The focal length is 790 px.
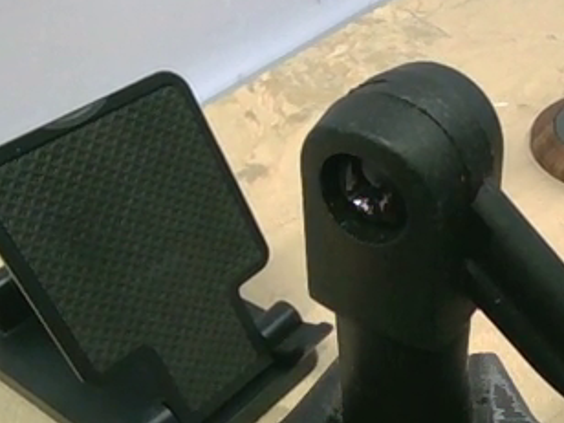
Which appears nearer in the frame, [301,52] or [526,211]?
[526,211]

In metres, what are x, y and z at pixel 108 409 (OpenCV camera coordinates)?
(-0.051, 0.060, 0.255)

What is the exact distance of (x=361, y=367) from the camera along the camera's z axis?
0.312 feet

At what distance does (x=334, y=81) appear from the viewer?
45.3cm

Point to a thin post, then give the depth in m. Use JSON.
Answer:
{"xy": [401, 215], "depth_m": 0.080}

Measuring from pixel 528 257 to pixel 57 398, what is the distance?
0.718 ft

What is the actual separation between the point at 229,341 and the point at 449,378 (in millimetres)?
160

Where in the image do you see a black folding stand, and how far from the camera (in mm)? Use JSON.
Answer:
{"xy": [136, 270], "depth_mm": 233}

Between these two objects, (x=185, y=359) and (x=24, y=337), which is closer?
(x=185, y=359)

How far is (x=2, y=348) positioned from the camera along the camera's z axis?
0.974 feet

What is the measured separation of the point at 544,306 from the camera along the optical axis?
8.2cm

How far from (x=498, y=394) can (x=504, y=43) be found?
386 mm

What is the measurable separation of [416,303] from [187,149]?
6.51 inches

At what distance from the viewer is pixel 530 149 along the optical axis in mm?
361

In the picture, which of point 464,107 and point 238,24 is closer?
point 464,107

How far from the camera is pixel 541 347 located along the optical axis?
0.083 metres

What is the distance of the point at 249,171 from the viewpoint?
38.7cm

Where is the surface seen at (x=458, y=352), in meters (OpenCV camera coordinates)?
(0.022, 0.017, 0.094)

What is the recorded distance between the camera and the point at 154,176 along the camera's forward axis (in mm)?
236
